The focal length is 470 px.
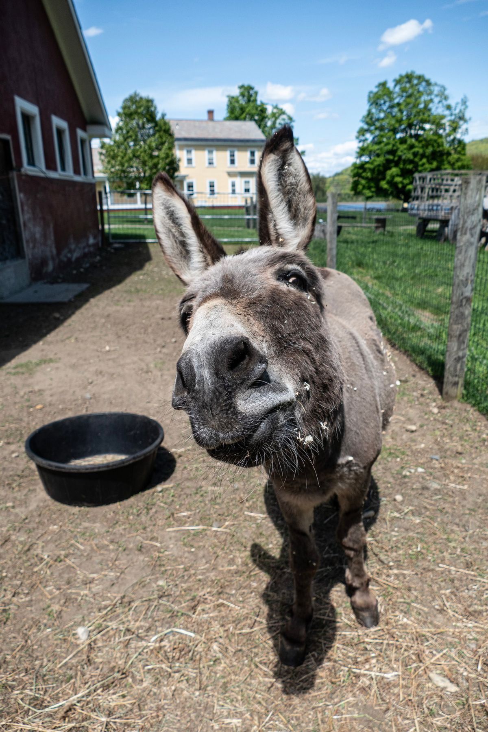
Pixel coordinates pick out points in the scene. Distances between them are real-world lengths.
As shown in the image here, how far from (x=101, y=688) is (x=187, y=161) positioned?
184ft

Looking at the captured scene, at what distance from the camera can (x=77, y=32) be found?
13844mm

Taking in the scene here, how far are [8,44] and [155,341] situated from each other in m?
8.26

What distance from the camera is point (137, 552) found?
330cm

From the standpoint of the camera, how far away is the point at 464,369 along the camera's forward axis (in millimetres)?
5102

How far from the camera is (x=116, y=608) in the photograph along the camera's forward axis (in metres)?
2.86

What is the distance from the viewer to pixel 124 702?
2326 mm

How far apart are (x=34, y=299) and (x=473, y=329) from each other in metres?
8.58

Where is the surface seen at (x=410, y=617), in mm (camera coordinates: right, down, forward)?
(962, 1453, 2717)

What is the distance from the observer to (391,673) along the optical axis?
2.41 metres

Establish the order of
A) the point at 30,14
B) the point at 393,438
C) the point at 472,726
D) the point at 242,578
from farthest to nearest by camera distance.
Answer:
the point at 30,14, the point at 393,438, the point at 242,578, the point at 472,726

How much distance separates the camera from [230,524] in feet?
11.6

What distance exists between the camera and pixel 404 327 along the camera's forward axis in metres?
7.08

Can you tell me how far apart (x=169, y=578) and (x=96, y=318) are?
6.67 m

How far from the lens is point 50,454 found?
4.11 metres

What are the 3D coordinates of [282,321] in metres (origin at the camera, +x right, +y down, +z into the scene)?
(0.13, -0.15, 1.60)

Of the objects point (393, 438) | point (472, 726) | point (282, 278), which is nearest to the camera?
point (282, 278)

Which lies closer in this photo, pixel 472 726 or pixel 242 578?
pixel 472 726

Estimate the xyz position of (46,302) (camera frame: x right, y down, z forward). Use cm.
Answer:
(-416, -134, 994)

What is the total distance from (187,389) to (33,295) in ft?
34.3

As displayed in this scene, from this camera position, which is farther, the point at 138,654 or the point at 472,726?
the point at 138,654

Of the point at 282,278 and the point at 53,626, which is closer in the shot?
the point at 282,278

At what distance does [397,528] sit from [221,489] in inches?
56.1
